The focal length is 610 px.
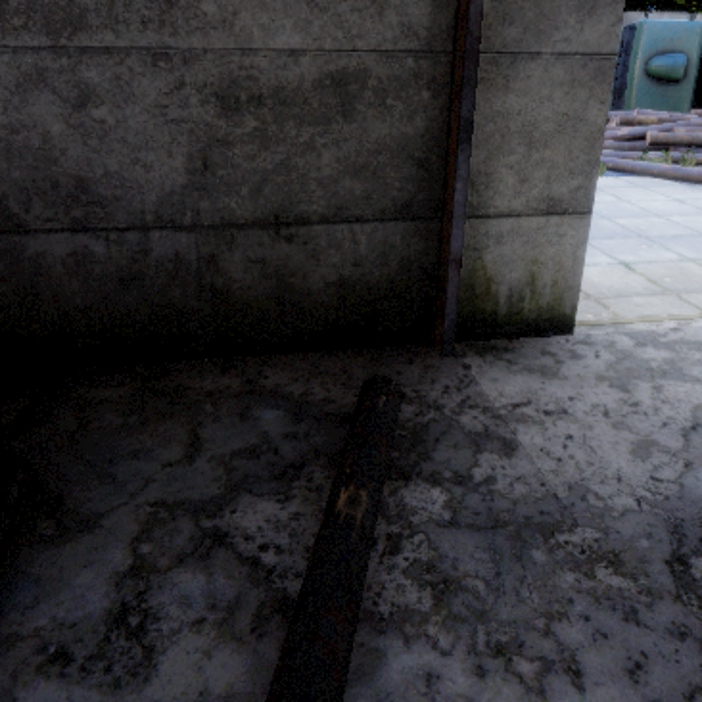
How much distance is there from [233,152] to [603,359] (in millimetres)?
3599

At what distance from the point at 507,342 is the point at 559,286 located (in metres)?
0.69

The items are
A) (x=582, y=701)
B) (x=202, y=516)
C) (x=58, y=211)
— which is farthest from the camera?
(x=58, y=211)

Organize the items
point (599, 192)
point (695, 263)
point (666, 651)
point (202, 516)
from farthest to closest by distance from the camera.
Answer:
point (599, 192) > point (695, 263) > point (202, 516) > point (666, 651)

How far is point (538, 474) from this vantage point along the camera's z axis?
411 cm

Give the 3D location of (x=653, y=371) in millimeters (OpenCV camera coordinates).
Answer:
(2544, 134, 5294)

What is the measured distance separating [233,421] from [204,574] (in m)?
1.33

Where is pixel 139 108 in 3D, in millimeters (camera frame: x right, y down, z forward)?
(-1547, -1772, 4229)

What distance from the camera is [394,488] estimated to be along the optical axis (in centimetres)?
397

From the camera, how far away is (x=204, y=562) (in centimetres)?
344

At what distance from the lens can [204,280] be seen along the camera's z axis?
4958mm

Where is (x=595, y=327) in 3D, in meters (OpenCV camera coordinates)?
(2.37, -0.27, 6.02)

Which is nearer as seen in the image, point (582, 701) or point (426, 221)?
point (582, 701)

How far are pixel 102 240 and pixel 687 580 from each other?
4356mm

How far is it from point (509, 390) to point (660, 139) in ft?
40.5

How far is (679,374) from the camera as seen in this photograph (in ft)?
17.2

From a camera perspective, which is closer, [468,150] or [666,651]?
[666,651]

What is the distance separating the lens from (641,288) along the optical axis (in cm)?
717

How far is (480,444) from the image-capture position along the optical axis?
14.3 feet

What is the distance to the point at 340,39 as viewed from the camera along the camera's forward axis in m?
4.23

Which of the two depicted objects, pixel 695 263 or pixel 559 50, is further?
pixel 695 263

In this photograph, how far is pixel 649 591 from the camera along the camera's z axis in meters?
3.35

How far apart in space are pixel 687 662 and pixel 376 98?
385 centimetres
